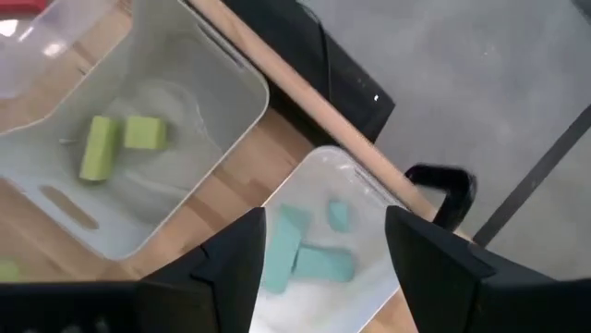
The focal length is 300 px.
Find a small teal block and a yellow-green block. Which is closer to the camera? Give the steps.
Small teal block: at (323, 264), depth ≈ 32.8 cm
Yellow-green block: at (102, 141), depth ≈ 29.0 cm
Compare the depths: 29.0 < 32.8
Closer: yellow-green block
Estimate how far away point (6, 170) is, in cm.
23.4
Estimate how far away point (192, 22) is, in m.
0.269
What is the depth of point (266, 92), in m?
0.247
